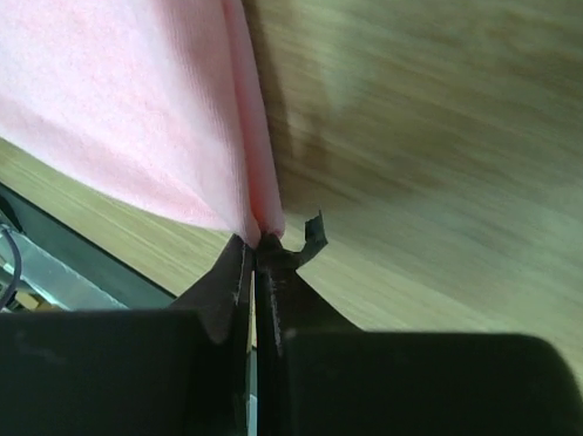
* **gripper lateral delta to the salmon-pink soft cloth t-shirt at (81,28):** left by 5.0cm
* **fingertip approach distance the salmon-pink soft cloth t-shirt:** 3.6cm
